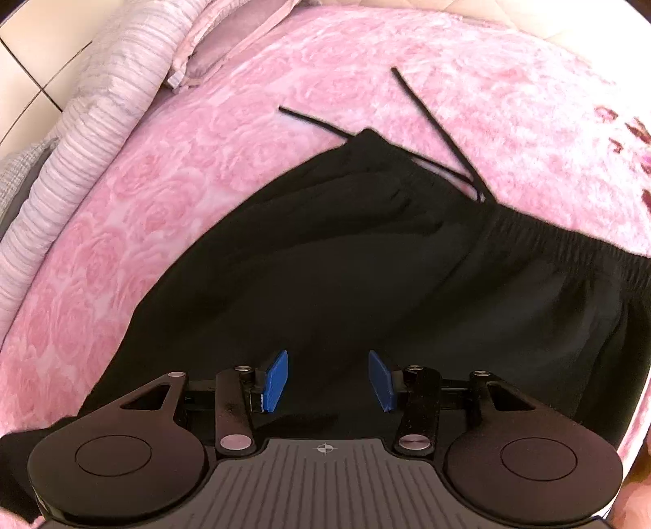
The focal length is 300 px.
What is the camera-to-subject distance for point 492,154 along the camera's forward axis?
22.4cm

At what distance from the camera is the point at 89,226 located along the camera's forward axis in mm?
341

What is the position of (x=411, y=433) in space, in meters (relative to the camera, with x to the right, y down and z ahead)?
(0.019, 0.033, 0.062)

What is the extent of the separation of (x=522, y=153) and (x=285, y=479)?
0.294m

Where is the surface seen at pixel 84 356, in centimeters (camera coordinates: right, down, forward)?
(-27.3, 7.9, 25.8)

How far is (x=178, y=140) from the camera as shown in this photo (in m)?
0.357

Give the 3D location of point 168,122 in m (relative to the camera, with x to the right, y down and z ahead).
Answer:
(-0.255, -0.263, 0.392)

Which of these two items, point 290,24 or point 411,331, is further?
point 290,24

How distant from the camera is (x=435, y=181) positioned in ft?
0.733

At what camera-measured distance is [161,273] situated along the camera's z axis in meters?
0.268

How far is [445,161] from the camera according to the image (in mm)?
234

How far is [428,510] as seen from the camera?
0.039 m

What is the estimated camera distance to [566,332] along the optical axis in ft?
0.505

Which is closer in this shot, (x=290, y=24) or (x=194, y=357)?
(x=194, y=357)

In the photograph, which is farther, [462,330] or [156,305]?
[156,305]

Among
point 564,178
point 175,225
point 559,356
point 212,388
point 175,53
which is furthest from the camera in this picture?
point 175,53

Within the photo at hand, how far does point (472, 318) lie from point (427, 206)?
92mm

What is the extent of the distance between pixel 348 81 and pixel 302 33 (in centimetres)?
23.6

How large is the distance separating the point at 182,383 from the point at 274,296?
141 mm

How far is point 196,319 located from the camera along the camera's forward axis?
226mm

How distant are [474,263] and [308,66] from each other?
362 millimetres

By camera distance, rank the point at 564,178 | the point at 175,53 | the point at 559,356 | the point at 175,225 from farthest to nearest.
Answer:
the point at 175,53, the point at 175,225, the point at 564,178, the point at 559,356

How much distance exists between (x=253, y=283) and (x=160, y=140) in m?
0.327
